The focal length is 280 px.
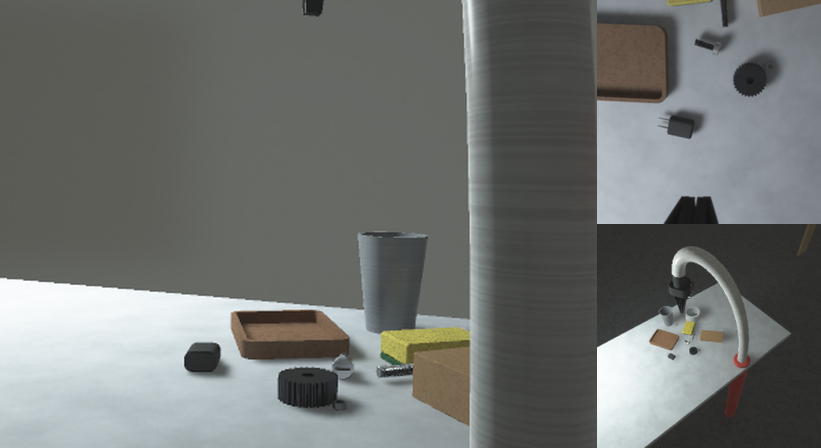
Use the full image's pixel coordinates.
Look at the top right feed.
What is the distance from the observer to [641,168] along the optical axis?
0.455 metres

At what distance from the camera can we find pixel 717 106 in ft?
1.349

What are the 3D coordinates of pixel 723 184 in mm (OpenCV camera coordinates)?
(24, 119, 451)

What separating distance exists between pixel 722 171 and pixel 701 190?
0.050 metres

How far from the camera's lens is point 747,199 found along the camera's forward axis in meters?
0.456

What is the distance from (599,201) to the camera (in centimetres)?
48.2

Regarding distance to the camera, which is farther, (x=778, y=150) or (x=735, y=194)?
(x=735, y=194)

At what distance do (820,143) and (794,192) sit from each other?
94 millimetres

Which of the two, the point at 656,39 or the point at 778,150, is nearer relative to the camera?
the point at 656,39

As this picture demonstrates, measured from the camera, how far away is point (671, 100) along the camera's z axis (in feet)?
1.362

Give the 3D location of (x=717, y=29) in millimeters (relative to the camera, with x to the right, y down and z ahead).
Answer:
(12, -113, 377)

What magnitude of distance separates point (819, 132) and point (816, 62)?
0.350ft

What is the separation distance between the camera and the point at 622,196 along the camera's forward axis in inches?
18.69

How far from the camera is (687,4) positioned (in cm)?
36.6

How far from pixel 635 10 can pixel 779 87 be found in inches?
8.88

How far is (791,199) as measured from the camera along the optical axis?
17.69 inches
